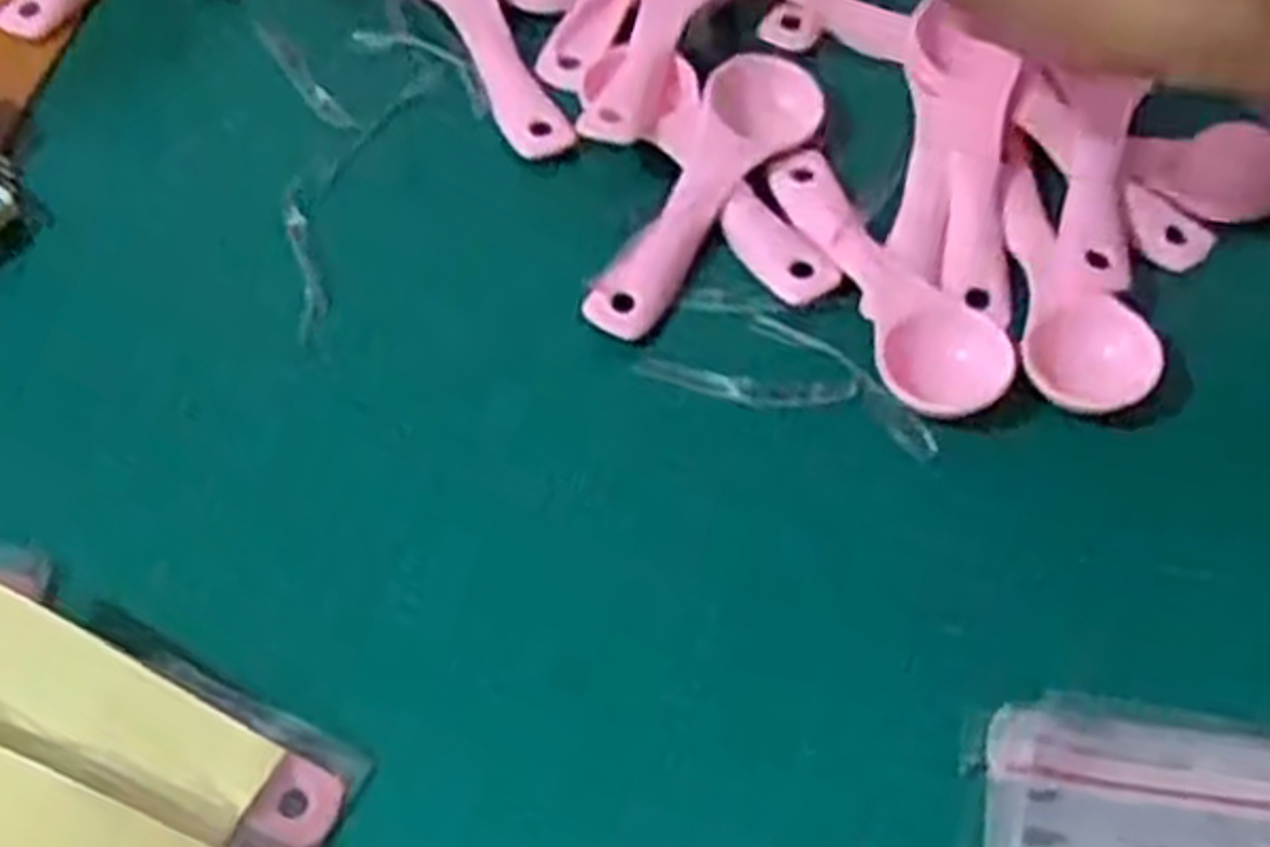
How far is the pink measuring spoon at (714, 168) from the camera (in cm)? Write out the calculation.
Opposite edges: (798, 64), (584, 319)
Real size across the line of sight ~ 10.0 cm
Apparent size = sqrt((798 - 584)**2 + (319 - 64)**2) = 333 px
Focal length ~ 1450 px
Distance from the camera = focal length * real size / apparent size = 1450 * 10.0 / 333 = 43.5 cm
